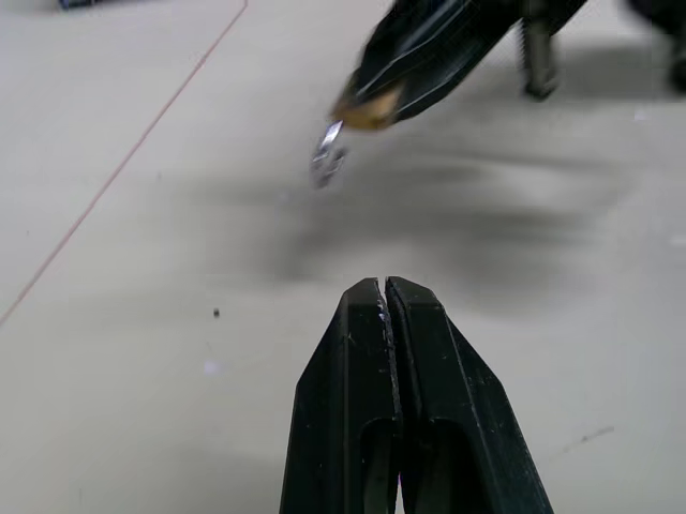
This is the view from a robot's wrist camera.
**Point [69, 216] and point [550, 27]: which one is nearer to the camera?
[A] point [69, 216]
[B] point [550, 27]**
B

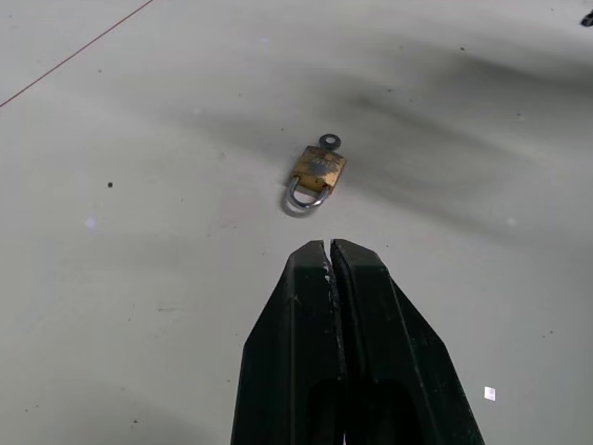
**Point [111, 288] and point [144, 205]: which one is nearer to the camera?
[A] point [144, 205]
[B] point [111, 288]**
B

